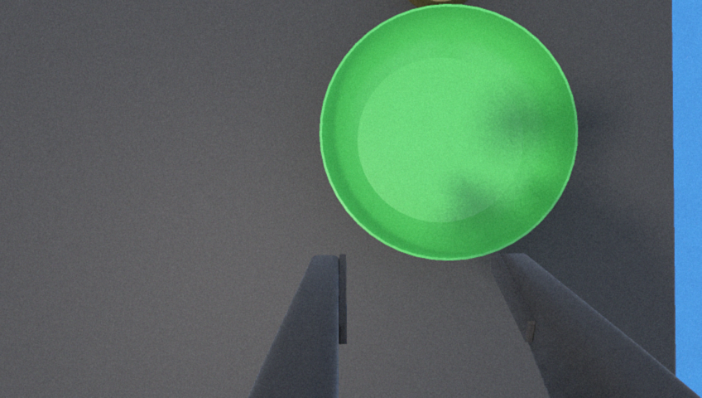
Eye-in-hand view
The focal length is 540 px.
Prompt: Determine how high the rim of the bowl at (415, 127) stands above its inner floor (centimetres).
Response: 3.7cm

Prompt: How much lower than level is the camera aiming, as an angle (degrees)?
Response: 87 degrees

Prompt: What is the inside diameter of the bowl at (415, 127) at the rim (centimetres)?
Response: 14.5cm

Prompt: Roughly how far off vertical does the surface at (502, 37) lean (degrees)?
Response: 22 degrees

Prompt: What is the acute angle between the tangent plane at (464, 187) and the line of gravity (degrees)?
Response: 90 degrees

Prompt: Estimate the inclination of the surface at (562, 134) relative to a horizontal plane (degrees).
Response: 72 degrees

